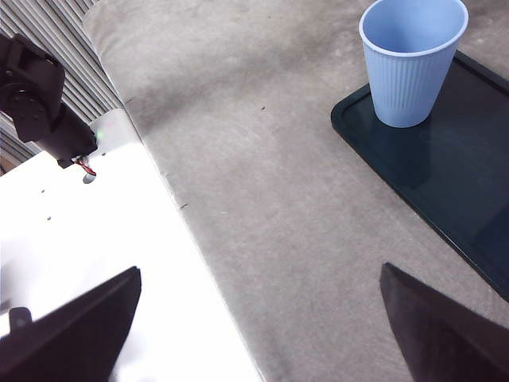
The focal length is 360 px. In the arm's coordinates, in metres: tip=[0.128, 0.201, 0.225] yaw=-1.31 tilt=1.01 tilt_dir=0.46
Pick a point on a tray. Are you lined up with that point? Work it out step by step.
Tray: at (445, 175)
Where the gripper would land if lowered vertically: (337, 369)
Offset right in the picture: about 0.120 m
Offset up in the picture: about 0.159 m
Picture right, in the arm's axes = (cos(yaw), sin(yaw)) = (cos(-1.31), sin(-1.31)) = (0.258, -0.966)
Picture up, in the arm's axes = (-sin(yaw), cos(yaw)) = (0.966, 0.258)
Move = offset right * picture right + offset up * picture up = 0.120 * (0.258, -0.966) + 0.159 * (0.966, 0.258) = (0.185, -0.075) m
New position = tip + move = (0.128, 0.201) + (0.185, -0.075) = (0.313, 0.126) m
Distance to move = sqrt(0.185^2 + (-0.075)^2) = 0.200 m
Lined up (within 0.02 m)? 0.200 >= 0.02, so no
